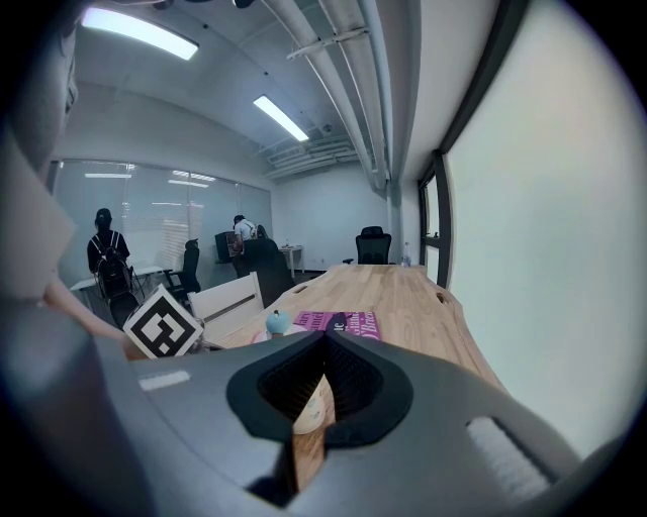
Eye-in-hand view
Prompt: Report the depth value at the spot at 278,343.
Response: about 83 mm

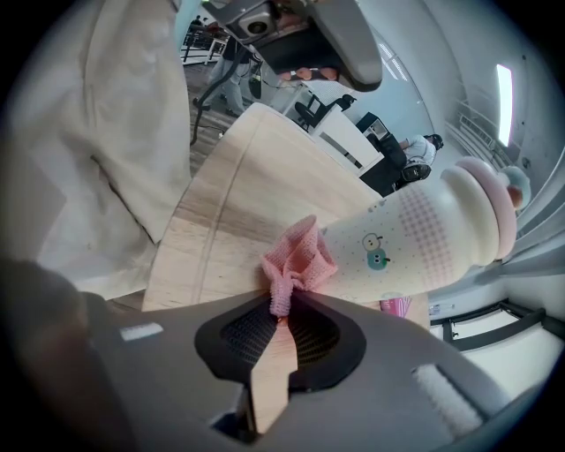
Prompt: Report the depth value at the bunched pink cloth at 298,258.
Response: about 112 mm

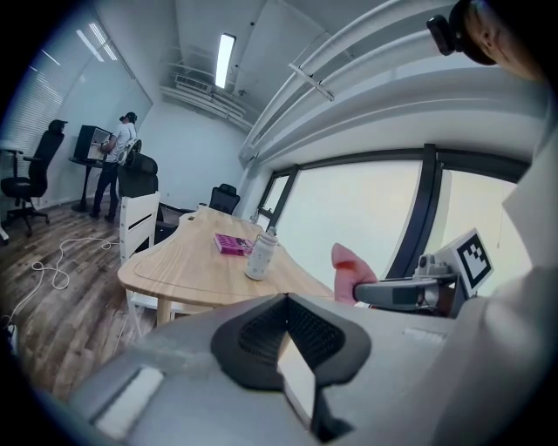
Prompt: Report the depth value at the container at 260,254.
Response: about 429 mm

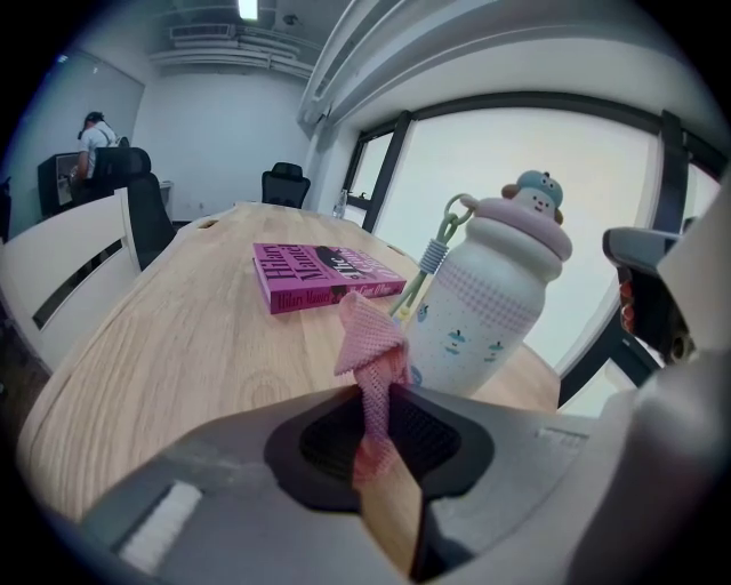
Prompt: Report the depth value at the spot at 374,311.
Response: about 97 mm

